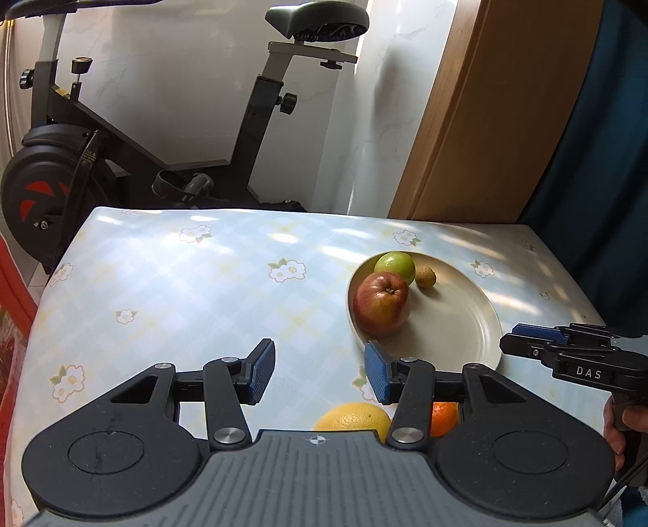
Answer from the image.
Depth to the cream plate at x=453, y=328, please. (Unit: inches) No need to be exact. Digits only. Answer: 13
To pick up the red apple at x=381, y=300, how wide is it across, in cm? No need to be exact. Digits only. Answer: 5
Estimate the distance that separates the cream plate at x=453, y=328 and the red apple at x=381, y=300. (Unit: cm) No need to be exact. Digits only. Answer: 12
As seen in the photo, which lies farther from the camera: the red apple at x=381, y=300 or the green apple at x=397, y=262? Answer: green apple
